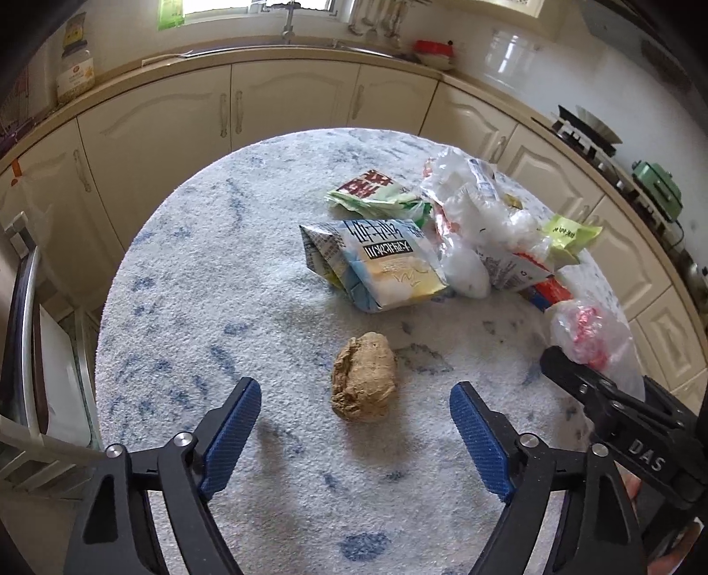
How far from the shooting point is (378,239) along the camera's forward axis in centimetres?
16.0

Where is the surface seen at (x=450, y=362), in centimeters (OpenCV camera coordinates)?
(5.8, 3.2, 15.7)

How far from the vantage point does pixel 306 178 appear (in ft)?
0.75

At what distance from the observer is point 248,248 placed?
0.561ft

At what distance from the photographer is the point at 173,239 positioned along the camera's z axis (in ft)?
0.53

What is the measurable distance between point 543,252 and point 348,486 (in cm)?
20.4

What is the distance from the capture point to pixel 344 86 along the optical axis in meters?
0.68

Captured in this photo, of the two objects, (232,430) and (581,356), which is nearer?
(232,430)

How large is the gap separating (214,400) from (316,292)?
0.279 feet

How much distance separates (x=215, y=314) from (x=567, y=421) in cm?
25.4

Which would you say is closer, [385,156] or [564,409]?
[564,409]

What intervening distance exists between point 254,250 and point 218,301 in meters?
0.04

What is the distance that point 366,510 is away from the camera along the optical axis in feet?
0.34

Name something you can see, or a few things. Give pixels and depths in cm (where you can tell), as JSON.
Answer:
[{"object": "round table", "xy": [213, 274], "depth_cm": 15.4}, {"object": "flattened drink carton", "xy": [381, 266], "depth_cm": 15.0}, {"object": "metal rack", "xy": [22, 354]}, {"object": "stove", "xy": [584, 128]}]

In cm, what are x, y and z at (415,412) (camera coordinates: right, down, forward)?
(3.2, 5.4, 13.6)

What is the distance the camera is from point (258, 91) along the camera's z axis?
1.800 ft

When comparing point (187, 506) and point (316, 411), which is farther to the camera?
point (316, 411)

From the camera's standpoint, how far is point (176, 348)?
125mm
